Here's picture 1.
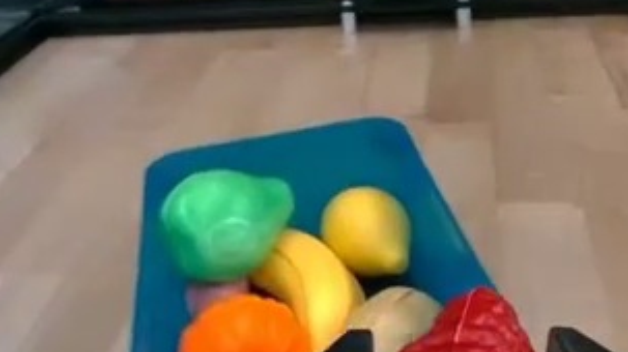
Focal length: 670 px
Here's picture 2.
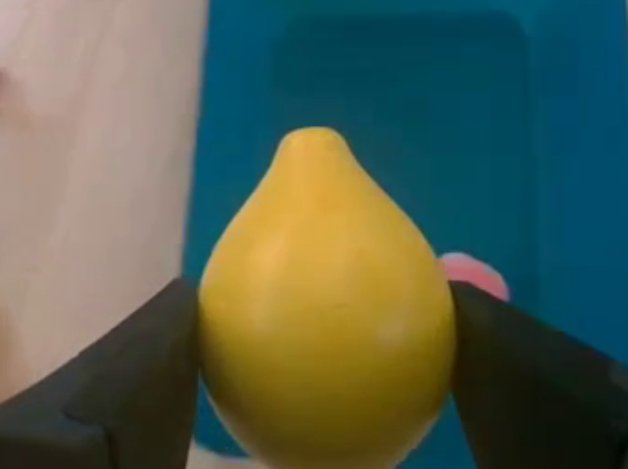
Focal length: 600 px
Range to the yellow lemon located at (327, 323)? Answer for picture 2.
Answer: 0.087 metres
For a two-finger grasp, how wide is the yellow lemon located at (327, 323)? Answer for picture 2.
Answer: 0.045 metres
